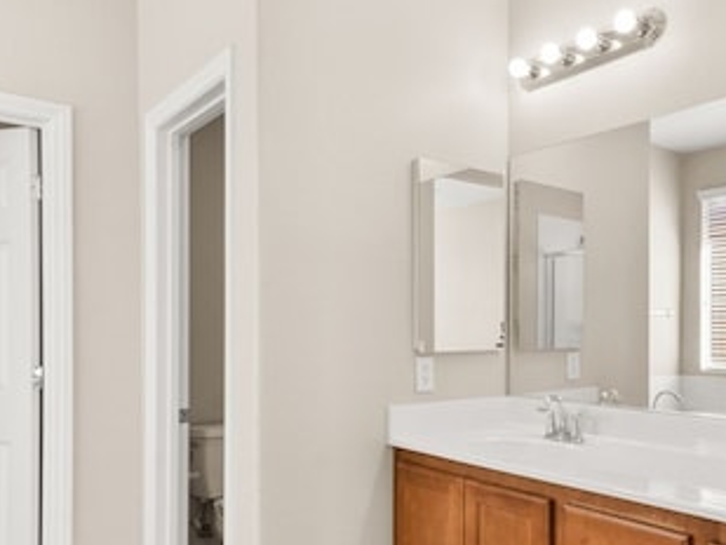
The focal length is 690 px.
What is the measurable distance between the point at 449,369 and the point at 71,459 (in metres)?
1.48

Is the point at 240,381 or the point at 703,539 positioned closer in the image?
the point at 703,539

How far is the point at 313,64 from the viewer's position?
2145 mm

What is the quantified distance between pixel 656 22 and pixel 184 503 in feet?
7.91

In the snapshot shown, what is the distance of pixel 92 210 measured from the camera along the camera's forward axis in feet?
9.37

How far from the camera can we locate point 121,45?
2.98 meters

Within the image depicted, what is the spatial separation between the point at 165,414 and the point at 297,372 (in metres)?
0.90

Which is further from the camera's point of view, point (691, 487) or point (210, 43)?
point (210, 43)

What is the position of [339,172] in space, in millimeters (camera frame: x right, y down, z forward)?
(-57, -299, 2169)

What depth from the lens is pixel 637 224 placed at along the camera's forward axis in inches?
82.4

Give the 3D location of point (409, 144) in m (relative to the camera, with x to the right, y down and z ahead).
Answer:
(0.17, -0.42, 2.33)

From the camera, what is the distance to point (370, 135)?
225 centimetres

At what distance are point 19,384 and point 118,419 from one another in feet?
1.19

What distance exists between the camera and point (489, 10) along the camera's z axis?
8.49 feet

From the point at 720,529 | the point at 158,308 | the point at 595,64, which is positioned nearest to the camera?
the point at 720,529

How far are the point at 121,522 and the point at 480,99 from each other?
215 centimetres

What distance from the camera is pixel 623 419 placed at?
2.07 meters

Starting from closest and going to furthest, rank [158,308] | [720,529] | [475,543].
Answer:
[720,529] < [475,543] < [158,308]

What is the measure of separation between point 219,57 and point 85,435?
1522mm

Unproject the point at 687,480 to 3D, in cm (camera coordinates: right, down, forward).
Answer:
(84, 54, 163)

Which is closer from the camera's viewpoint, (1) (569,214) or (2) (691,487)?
(2) (691,487)

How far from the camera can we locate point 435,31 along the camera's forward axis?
2.43 m

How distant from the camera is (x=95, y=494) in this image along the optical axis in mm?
2777
